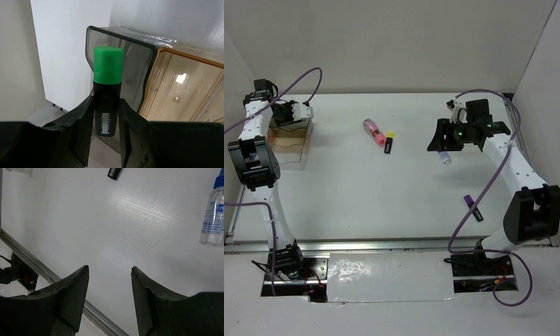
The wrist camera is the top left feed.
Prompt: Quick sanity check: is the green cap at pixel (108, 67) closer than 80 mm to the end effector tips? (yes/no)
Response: yes

